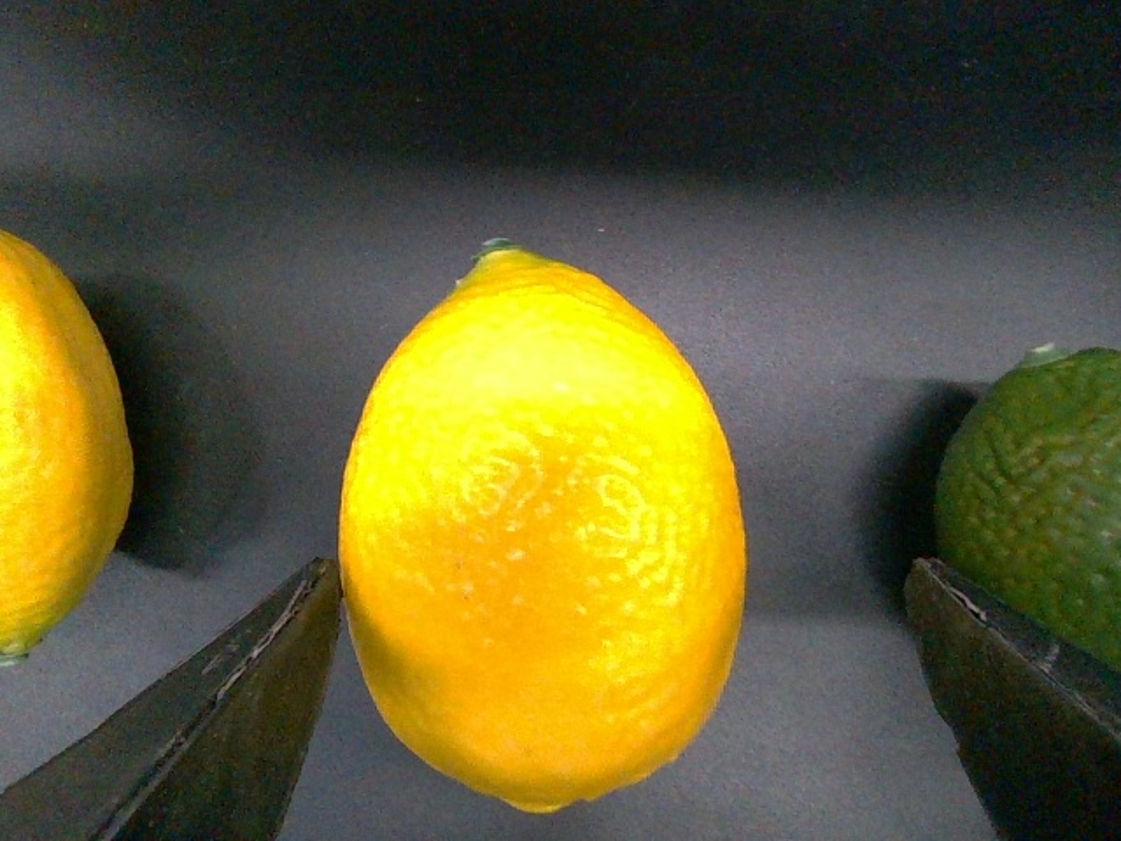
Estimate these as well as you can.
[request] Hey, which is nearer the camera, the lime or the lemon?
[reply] the lemon
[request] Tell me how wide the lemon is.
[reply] 6.0 centimeters
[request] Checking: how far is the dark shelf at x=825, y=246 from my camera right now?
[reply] 14.7 centimeters
